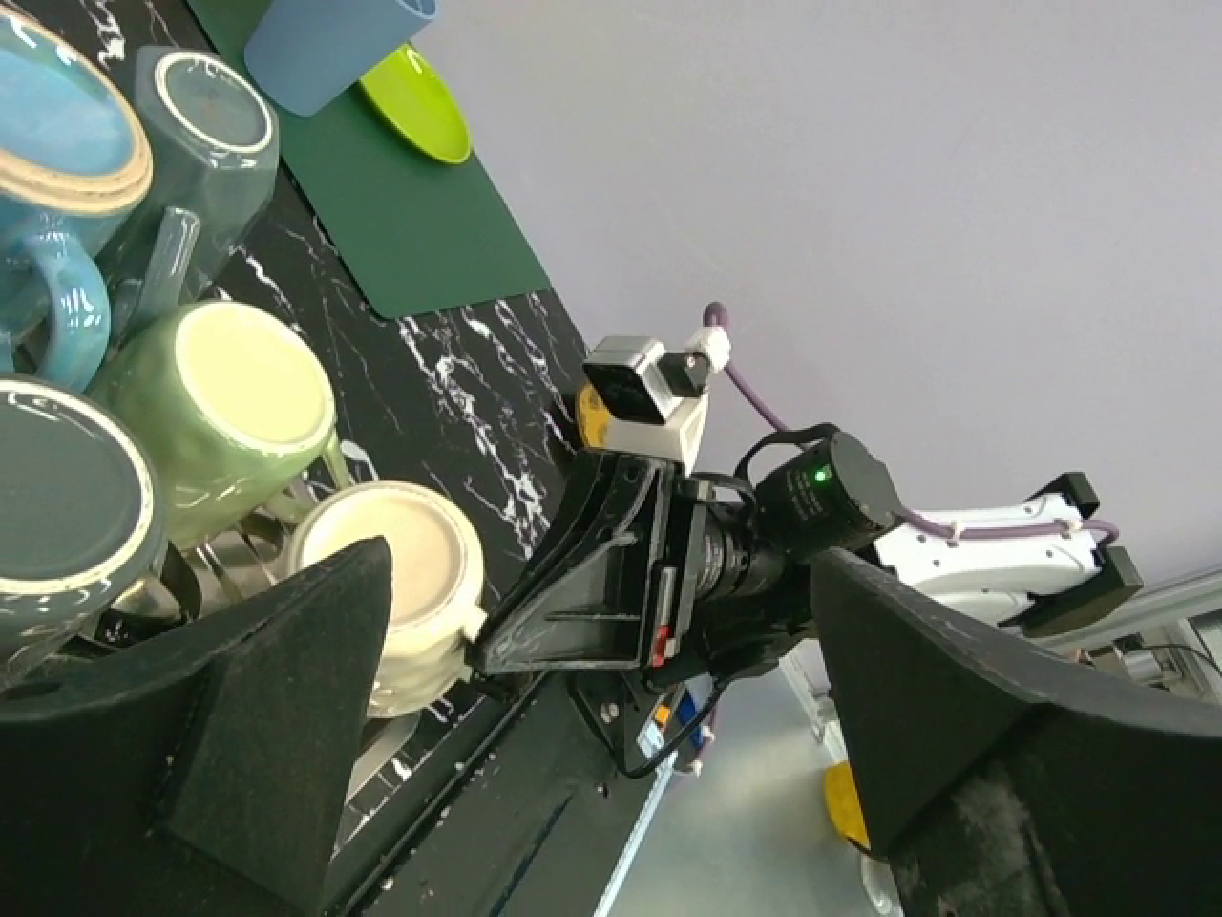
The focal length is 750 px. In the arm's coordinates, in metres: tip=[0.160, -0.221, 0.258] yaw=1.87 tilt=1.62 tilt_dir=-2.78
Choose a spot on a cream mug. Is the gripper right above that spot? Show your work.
Cream mug: at (426, 530)
Where the gripper would land: (46, 830)
Offset right in the image: about 0.055 m
Offset up in the image: about 0.119 m
Image right, in the arm's axes = (cos(yaw), sin(yaw)) = (cos(1.87), sin(1.87)) = (-0.295, 0.956)
Image up, in the arm's axes = (-sin(yaw), cos(yaw)) = (-0.956, -0.295)
Move = offset right * image right + offset up * image up = 0.055 * (-0.295, 0.956) + 0.119 * (-0.956, -0.295) = (-0.130, 0.017) m
New position = tip + move = (0.160, -0.221) + (-0.130, 0.017) = (0.030, -0.204) m
Length of the move = sqrt((-0.130)^2 + 0.017^2) = 0.131 m
Lined up (within 0.02 m)? 0.131 >= 0.02, so no
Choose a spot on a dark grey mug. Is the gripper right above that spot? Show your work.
Dark grey mug: at (214, 134)
Where the gripper would land: (46, 830)
Offset right in the image: about -0.102 m (measured parallel to the ground, though from here the point appears right of the landing spot)
Offset up in the image: about 0.220 m
Image right, in the arm's axes = (cos(yaw), sin(yaw)) = (cos(1.87), sin(1.87)) = (-0.295, 0.956)
Image up, in the arm's axes = (-sin(yaw), cos(yaw)) = (-0.956, -0.295)
Move = offset right * image right + offset up * image up = -0.102 * (-0.295, 0.956) + 0.220 * (-0.956, -0.295) = (-0.180, -0.162) m
New position = tip + move = (0.160, -0.221) + (-0.180, -0.162) = (-0.020, -0.383) m
Length of the move = sqrt((-0.180)^2 + (-0.162)^2) = 0.242 m
Lined up (within 0.02 m)? 0.242 >= 0.02, so no
